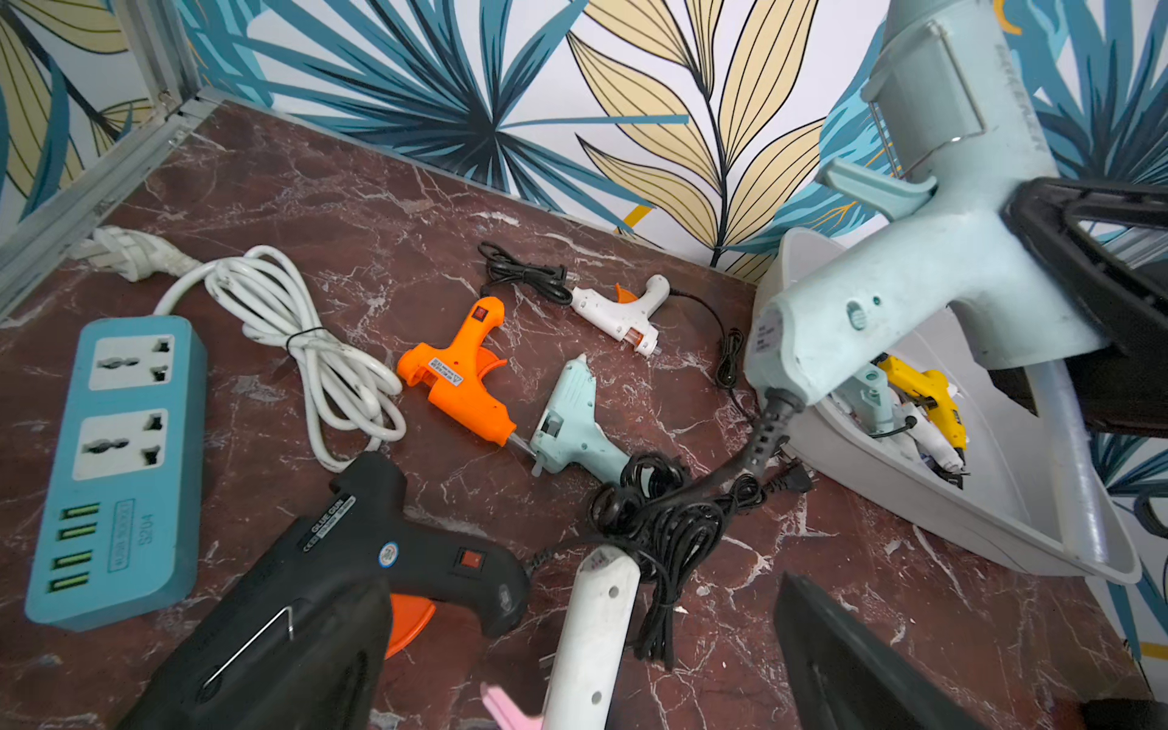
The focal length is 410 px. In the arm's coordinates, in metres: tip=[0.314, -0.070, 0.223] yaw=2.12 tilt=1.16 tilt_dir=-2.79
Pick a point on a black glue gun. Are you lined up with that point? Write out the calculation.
Black glue gun: pixel (406, 555)
Going straight down, the gripper lands at: (442, 658)
Error right in the picture ≈ -0.036 m
Error up in the picture ≈ 0.039 m
Picture right, in the arm's axes = (cos(yaw), sin(yaw)) = (cos(2.12), sin(2.12)) = (-0.522, 0.853)
Picture up, in the arm's axes = (-sin(yaw), cos(yaw)) = (-0.853, -0.522)
Move = error right * picture right + error up * picture up = -0.036 * (-0.522, 0.853) + 0.039 * (-0.853, -0.522) = (-0.014, -0.051) m
Goal = tip + move = (0.314, -0.070) + (-0.014, -0.051) = (0.300, -0.121) m
Distance to move = sqrt((-0.014)^2 + (-0.051)^2) = 0.053 m
Lined up (within 0.02 m)? 0.053 >= 0.02, so no
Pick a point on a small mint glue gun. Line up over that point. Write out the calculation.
Small mint glue gun: pixel (576, 425)
Going straight down, the gripper lands at: (442, 658)
Error right in the picture ≈ 0.074 m
Error up in the picture ≈ 0.151 m
Picture right, in the arm's axes = (cos(yaw), sin(yaw)) = (cos(2.12), sin(2.12)) = (-0.522, 0.853)
Picture up, in the arm's axes = (-sin(yaw), cos(yaw)) = (-0.853, -0.522)
Move = error right * picture right + error up * picture up = 0.074 * (-0.522, 0.853) + 0.151 * (-0.853, -0.522) = (-0.167, -0.016) m
Goal = tip + move = (0.314, -0.070) + (-0.167, -0.016) = (0.147, -0.086) m
Distance to move = sqrt((-0.167)^2 + (-0.016)^2) = 0.168 m
Lined up to begin with (within 0.02 m)? 0.168 >= 0.02, so no
